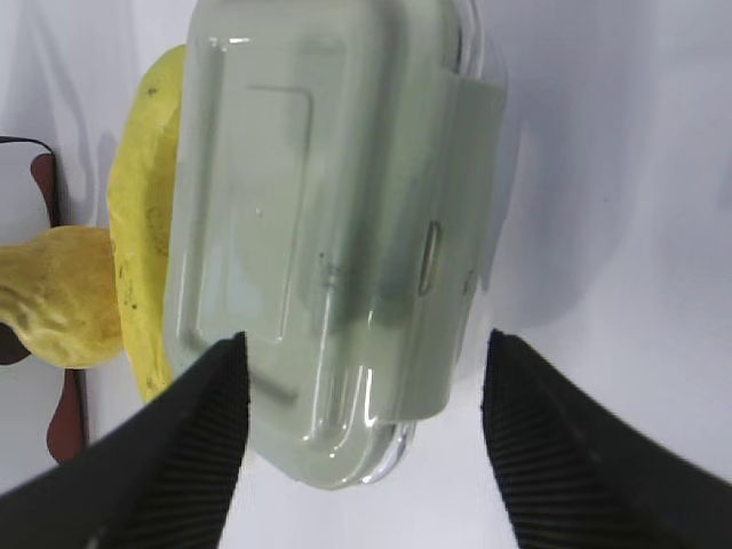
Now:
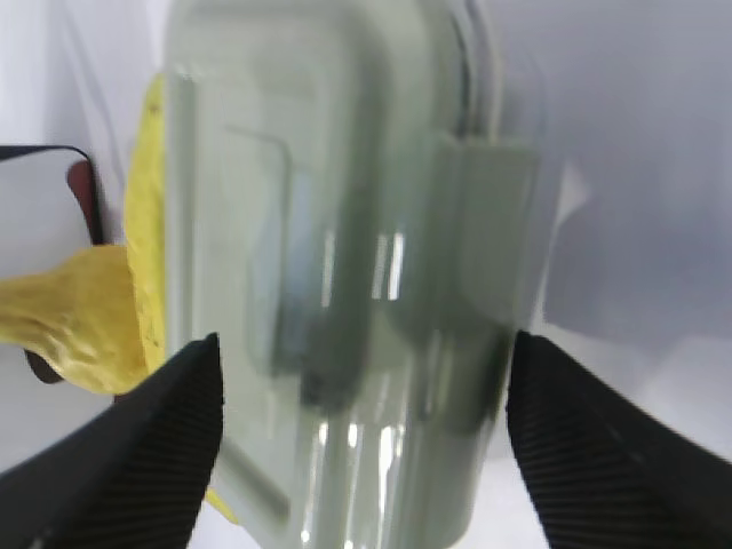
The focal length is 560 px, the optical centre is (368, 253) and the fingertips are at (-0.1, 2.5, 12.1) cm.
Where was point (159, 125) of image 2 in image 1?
[159, 101]
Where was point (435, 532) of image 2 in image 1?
[421, 396]
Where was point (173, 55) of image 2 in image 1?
[202, 27]
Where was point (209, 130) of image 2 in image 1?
[233, 91]
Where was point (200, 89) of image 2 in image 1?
[227, 55]
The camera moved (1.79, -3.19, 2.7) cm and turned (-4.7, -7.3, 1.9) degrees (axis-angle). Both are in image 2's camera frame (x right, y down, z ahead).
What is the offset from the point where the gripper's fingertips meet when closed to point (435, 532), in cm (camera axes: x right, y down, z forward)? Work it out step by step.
Match in image 1: (421, 396)
Lens distortion: small
Without the rotation = (421, 396) rotated by (4.7, 7.3, -1.9) degrees = (497, 347)
Parallax in y = 347 - 532 = -185 px
Pixels from centre = 347 - 253 = 94 px
Depth = (focal length · move down - pixels from centre · move ahead) / parallax = (560 · (-3.19) - 94 · 2.7) / (-185) = (-1786.4 - 253.8) / (-185) = -2040.2 / (-185) = 11.0 cm
Right of the camera = (x - centre x) · depth / focal length = (435 - 368) · 11.0 / 560 = 1.3 cm
Down from the camera = (y - centre y) · depth / focal length = (532 - 253) · 11.0 / 560 = 5.5 cm
Offset = (right, down, depth) - fingertips = (1.3, 5.5, 11.0) - (-0.1, 2.5, 12.1) = (1.4, 3.0, -1.1) cm
Would closing now pinch that exact spot? no
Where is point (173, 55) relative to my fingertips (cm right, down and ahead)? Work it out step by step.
Match in image 1: (202, 27)
Lens distortion: small
Without the rotation = (202, 27) rotated by (4.7, 7.3, -1.9) degrees = (265, -16)
Parallax in x = 265 - 173 = 92 px
Pixels from centre = 265 - 368 = -103 px
Depth = (focal length · move right - pixels from centre · move ahead) / parallax = (560 · 1.79 - (-103) · 2.7) / 92 = (1002.4 - (-278.1)) / 92 = 1280.5 / 92 = 13.9 cm
Right of the camera = (x - centre x) · depth / focal length = (173 - 368) · 13.9 / 560 = -4.8 cm
Down from the camera = (y - centre y) · depth / focal length = (55 - 253) · 13.9 / 560 = -4.9 cm
Offset = (right, down, depth) - fingertips = (-4.8, -4.9, 13.9) - (-0.1, 2.5, 12.1) = (-4.7, -7.4, 1.8) cm
Would closing now pinch that exact spot? no
